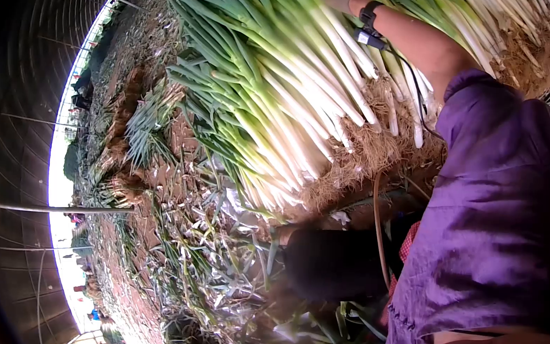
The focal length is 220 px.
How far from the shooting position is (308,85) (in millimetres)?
523

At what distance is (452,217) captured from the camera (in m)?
0.162

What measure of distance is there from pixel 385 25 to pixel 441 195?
298mm

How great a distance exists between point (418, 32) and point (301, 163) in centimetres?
45.6

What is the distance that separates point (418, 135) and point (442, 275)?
1.736 feet

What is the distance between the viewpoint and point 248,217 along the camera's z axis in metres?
1.202

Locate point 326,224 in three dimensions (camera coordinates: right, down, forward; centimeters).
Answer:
(22.3, 23.2, 91.0)

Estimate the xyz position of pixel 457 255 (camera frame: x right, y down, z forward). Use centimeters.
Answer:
(17.4, 8.5, 14.2)

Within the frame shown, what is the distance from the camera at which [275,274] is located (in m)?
1.094

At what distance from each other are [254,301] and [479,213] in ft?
4.564

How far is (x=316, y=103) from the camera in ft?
1.791

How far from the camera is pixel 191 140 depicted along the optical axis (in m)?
1.648

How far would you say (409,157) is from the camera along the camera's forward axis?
2.055 ft

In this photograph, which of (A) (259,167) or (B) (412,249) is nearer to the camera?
(B) (412,249)

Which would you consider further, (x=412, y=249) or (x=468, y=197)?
(x=412, y=249)

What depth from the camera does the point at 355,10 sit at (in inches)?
11.97

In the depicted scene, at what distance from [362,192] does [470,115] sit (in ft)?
2.564

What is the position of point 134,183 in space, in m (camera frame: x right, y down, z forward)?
(-1.655, 0.140, 2.126)

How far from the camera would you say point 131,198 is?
2066 millimetres

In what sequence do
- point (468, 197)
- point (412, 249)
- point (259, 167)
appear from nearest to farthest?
1. point (468, 197)
2. point (412, 249)
3. point (259, 167)

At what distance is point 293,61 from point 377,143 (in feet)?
0.949

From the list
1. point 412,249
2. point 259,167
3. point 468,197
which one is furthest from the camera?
point 259,167
